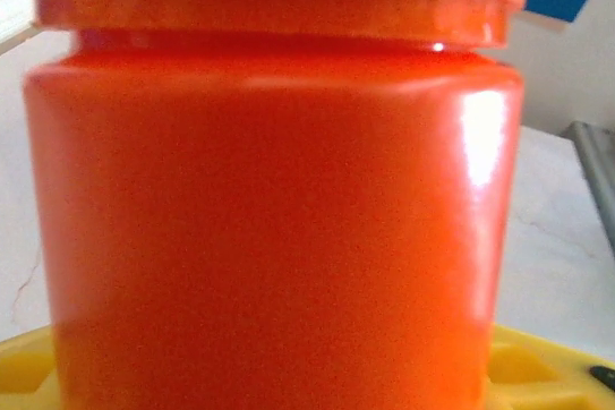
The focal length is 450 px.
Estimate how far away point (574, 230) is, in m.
0.450
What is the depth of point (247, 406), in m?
0.050
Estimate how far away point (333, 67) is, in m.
0.045
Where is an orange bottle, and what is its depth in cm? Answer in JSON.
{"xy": [273, 130], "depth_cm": 4.4}
